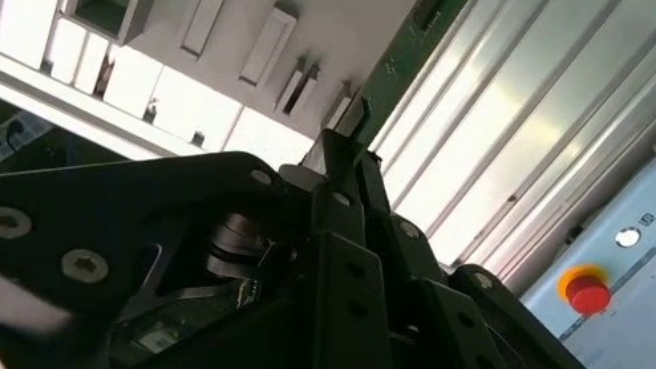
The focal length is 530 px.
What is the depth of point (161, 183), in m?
0.10
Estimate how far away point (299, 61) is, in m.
0.35
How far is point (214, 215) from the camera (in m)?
0.10
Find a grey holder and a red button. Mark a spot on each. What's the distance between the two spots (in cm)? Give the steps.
Grey holder: at (117, 21), depth ~ 33.0 cm
Red button: at (590, 296), depth ~ 38.3 cm
Gap in the image plane ~ 37.5 cm
Depth gap = 38.3 - 33.0 = 5.3 cm
Straight-line distance = sqrt(gap in the image plane**2 + depth gap**2) = sqrt(37.5**2 + 5.3**2) = 37.9 cm
